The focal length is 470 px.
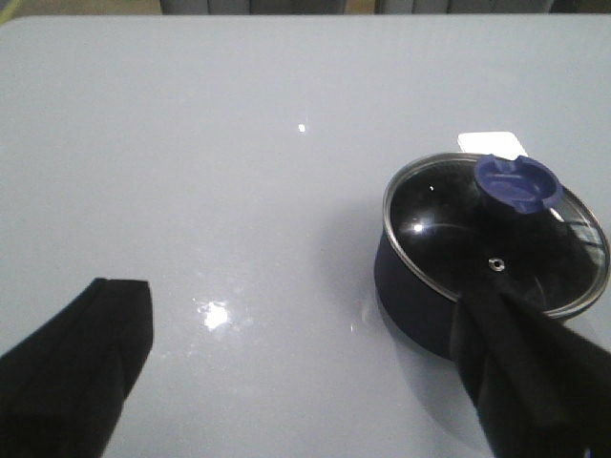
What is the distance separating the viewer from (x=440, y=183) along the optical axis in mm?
420

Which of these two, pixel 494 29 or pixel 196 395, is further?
pixel 494 29

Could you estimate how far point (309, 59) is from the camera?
70.6 cm

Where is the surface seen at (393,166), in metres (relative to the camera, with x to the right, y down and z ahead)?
(0.102, -0.048, 0.545)

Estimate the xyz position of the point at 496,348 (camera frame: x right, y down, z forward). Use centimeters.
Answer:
(3.5, 2.6, 8.8)

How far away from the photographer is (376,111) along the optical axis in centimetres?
62.2

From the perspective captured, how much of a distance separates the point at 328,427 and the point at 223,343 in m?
0.10

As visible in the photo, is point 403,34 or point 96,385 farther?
point 403,34

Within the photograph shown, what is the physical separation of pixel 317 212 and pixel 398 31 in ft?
1.47

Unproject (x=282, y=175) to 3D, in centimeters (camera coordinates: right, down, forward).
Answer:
(-2.7, -3.7, 52.6)

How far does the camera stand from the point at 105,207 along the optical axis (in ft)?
1.57

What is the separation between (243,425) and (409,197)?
221 millimetres

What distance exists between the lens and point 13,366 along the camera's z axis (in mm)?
80

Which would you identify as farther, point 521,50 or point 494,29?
point 494,29

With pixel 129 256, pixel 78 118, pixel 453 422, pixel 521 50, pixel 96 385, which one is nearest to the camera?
pixel 96 385

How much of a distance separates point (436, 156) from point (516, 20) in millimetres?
576

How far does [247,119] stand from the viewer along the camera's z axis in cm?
59.3

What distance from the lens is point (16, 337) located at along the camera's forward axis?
378 mm

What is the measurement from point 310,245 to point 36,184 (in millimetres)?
296

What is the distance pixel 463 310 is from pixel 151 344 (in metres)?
0.07

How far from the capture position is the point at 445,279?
0.33 m

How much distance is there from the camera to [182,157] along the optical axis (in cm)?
53.7

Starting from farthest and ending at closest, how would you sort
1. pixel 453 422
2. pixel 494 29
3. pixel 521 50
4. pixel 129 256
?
pixel 494 29 → pixel 521 50 → pixel 129 256 → pixel 453 422
